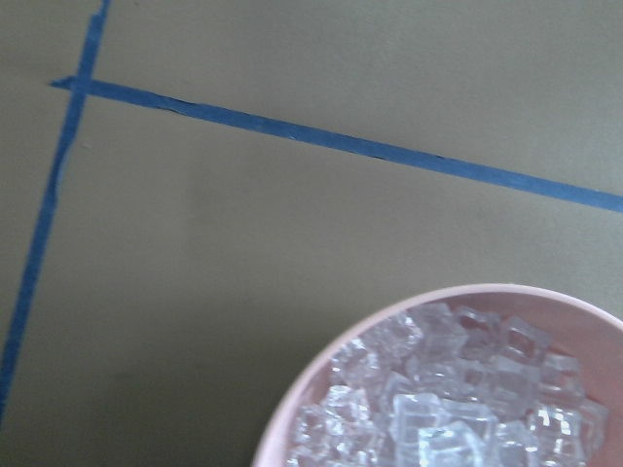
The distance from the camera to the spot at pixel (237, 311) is 282 millimeters.
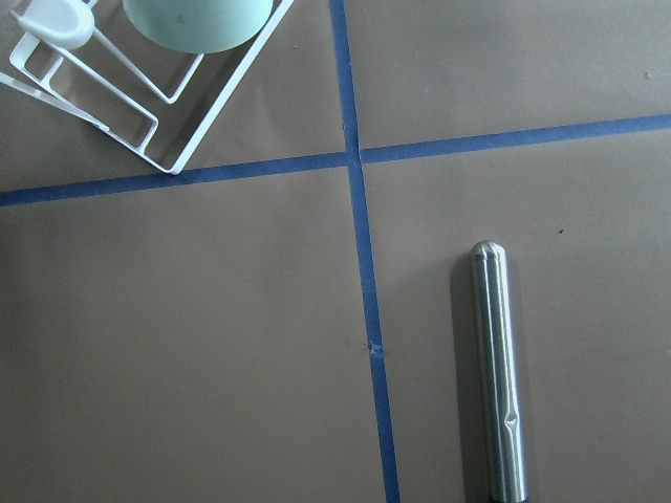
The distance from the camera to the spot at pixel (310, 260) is 339 millimeters.
